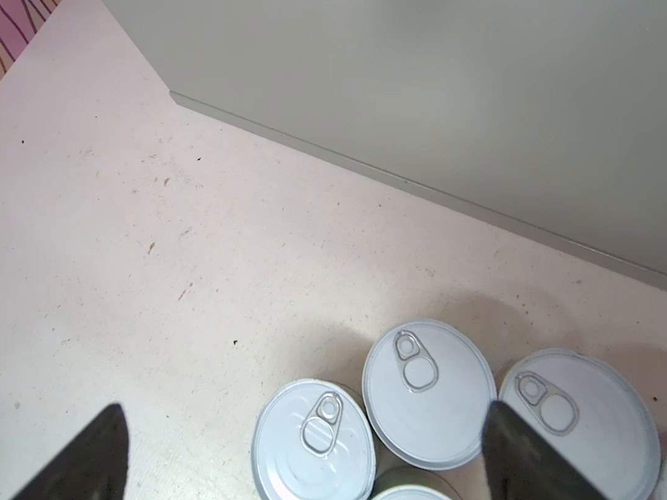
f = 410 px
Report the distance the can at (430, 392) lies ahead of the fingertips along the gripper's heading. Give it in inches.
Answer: Looks like 4.1 in.
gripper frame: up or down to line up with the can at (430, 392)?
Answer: You'd move down.
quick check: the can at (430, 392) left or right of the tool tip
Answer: The can at (430, 392)? right.
